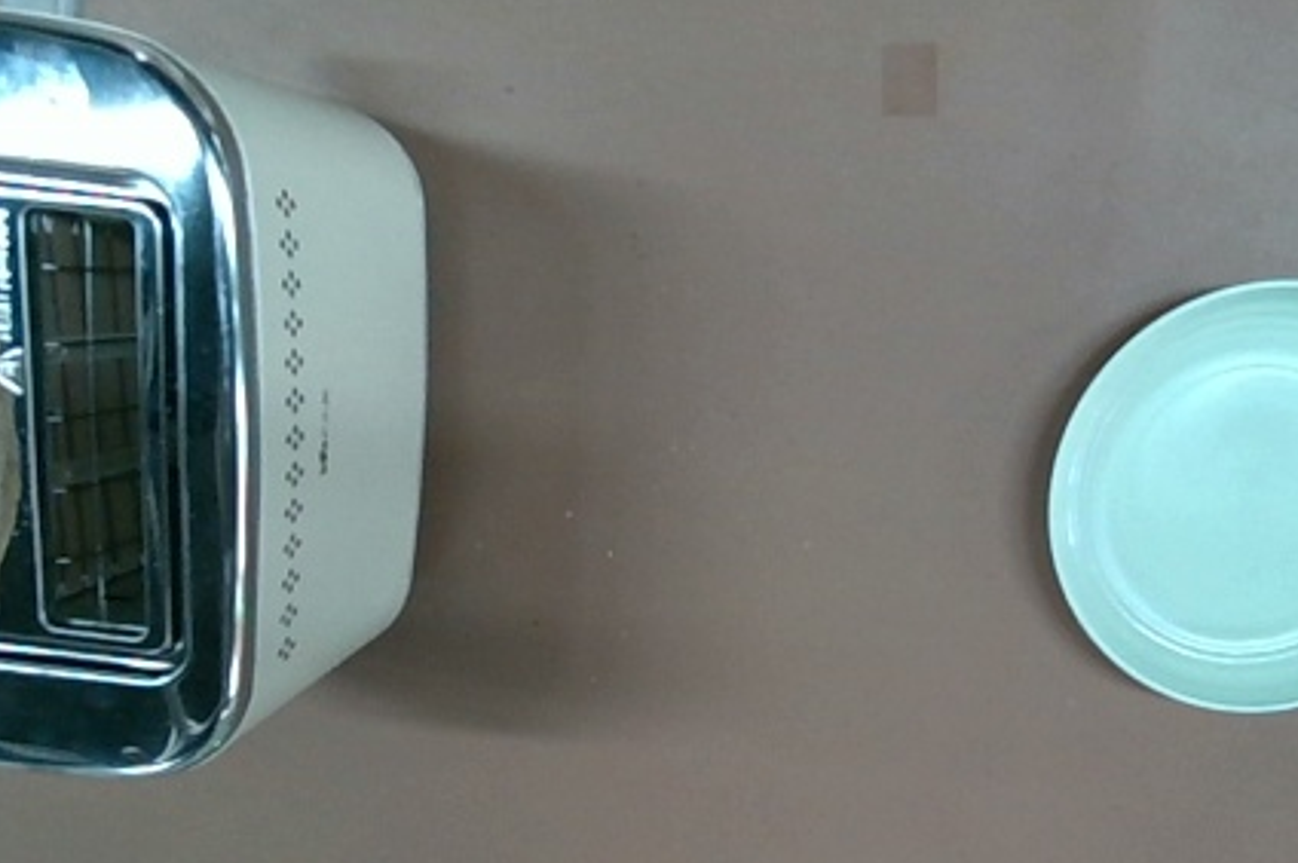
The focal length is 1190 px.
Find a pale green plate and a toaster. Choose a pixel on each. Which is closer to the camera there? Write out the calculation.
Pale green plate: pixel (1268, 509), depth ~ 55.1 cm
Toaster: pixel (185, 246), depth ~ 36.6 cm
Depths: 36.6 < 55.1
Answer: toaster
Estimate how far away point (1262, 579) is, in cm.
55.8
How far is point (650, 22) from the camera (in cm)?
51.5
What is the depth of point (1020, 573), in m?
0.570
